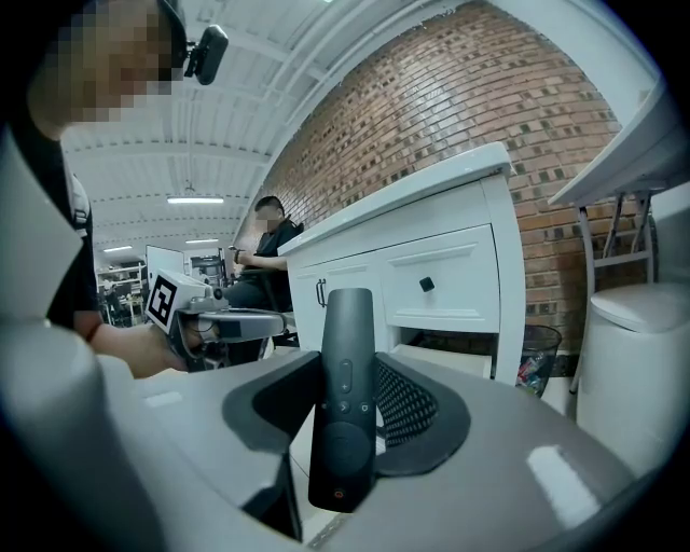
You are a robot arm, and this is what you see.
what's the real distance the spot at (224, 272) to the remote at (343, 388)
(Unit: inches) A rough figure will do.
Roughly 193 inches

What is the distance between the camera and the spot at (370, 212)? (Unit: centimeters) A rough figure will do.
Roughly 42 centimeters

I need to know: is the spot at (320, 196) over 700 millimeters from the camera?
Yes

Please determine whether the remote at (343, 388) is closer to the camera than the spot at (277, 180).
Yes

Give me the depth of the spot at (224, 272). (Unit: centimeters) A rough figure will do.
Roughly 377 centimeters

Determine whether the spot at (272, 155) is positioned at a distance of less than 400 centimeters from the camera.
Yes

